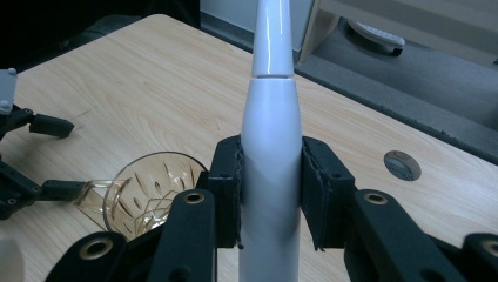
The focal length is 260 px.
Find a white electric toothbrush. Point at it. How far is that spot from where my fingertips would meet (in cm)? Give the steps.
Where the fingertips would meet: pixel (268, 160), depth ≈ 11.2 cm
White electric toothbrush: pixel (270, 153), depth ≈ 9.1 cm
Forward = object depth - fingertip depth = 9.1 - 11.2 = -2.1 cm
Right of the fingertips ≈ -0.1 cm
Down from the fingertips ≈ -0.4 cm
Distance = √(forward² + right² + down²) = √((-2.1)² + (-0.1)² + (-0.4)²) = 2.1 cm
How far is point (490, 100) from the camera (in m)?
1.424
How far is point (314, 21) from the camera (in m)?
1.317
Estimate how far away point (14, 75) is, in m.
0.227
